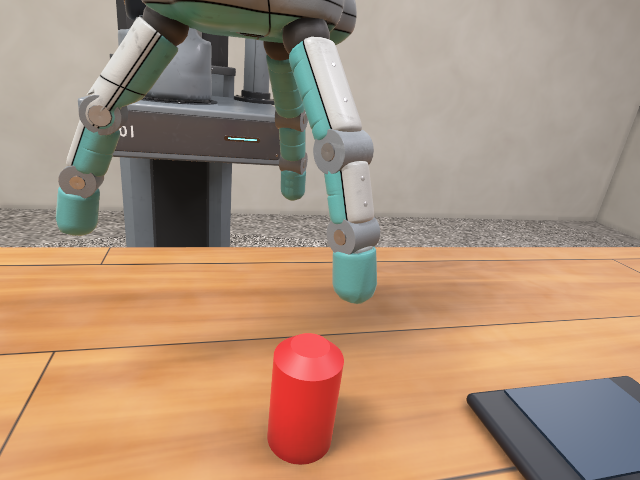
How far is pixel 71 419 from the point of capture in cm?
22.1

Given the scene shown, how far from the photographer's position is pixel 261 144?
63.8cm

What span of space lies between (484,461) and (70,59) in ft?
9.378

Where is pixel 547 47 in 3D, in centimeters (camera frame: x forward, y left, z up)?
(302.5, -170.4, 144.2)

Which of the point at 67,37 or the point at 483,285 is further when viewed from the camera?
the point at 67,37

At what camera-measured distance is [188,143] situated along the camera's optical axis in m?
0.611

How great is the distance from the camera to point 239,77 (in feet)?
8.499

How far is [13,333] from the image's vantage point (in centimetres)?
28.0

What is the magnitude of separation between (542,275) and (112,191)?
2.762 meters

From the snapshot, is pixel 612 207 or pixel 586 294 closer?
pixel 586 294

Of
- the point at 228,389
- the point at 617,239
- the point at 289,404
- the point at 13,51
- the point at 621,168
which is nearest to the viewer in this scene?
the point at 289,404

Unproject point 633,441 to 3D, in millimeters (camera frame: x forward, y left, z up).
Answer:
(235, -183, -117)

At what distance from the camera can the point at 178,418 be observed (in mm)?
229

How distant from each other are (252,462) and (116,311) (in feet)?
0.576

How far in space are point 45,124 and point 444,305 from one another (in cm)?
281.1

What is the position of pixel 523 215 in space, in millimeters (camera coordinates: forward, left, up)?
(3590, -1809, 218)

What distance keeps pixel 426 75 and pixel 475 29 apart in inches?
17.90

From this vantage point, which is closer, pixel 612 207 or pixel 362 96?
pixel 362 96

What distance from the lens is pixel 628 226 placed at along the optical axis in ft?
11.557

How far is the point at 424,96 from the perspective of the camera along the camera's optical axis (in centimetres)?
294.0

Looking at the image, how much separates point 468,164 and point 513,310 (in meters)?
3.110

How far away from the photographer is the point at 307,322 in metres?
0.332

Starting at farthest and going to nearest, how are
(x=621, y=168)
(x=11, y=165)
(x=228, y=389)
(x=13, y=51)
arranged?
(x=621, y=168) → (x=11, y=165) → (x=13, y=51) → (x=228, y=389)
